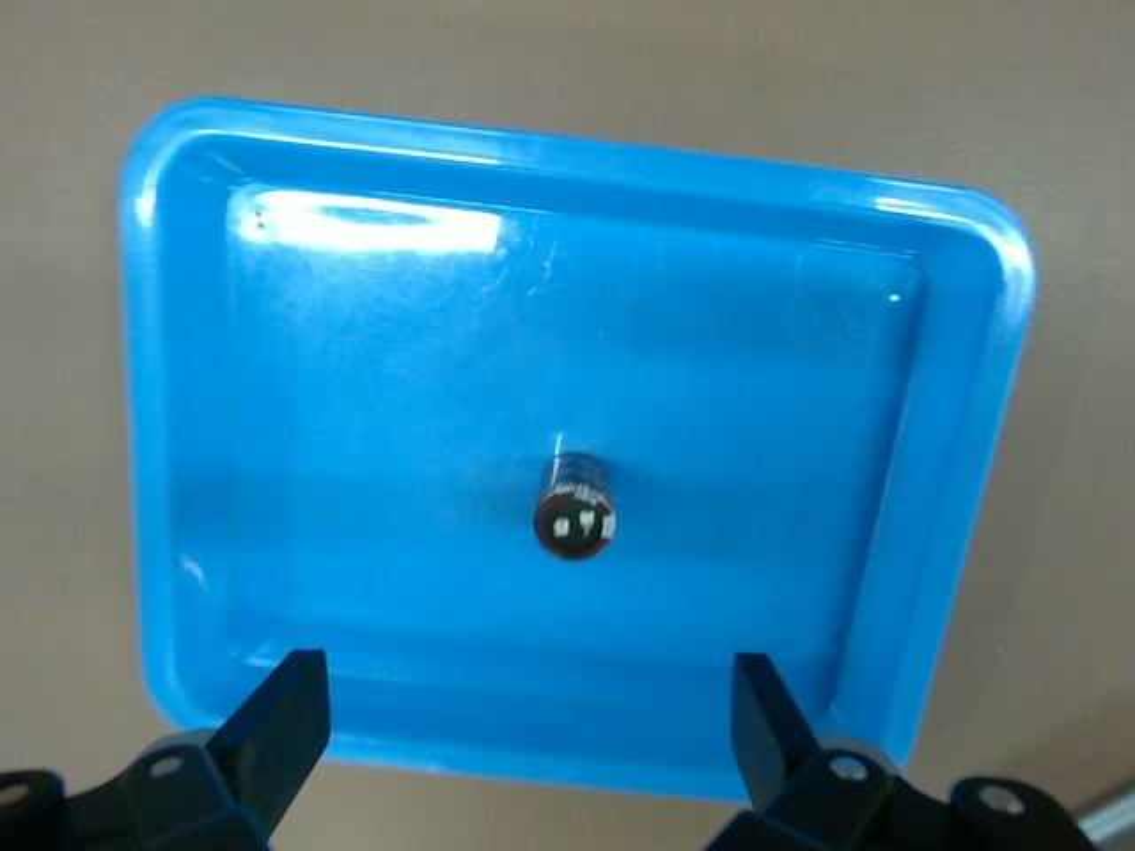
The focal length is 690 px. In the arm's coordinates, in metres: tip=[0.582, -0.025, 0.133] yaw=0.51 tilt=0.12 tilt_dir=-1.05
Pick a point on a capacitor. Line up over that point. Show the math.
Capacitor: pixel (577, 506)
Going straight down, the gripper lands at: (544, 551)
Gap right in the picture ≈ 0.012 m
Gap up in the picture ≈ 0.017 m
Picture right, in the arm's axes = (cos(yaw), sin(yaw)) = (cos(0.51), sin(0.51)) = (0.873, 0.488)
Picture up, in the arm's axes = (-sin(yaw), cos(yaw)) = (-0.488, 0.873)
Move = gap right × picture right + gap up × picture up = 0.012 × (0.873, 0.488) + 0.017 × (-0.488, 0.873) = (0.002, 0.021) m
Goal = tip + move = (0.582, -0.025) + (0.002, 0.021) = (0.584, -0.004) m
Distance to move = √(0.002² + 0.021²) = 0.021 m
Lined up before moving (within 0.02 m)? 0.021 ≥ 0.02, so no
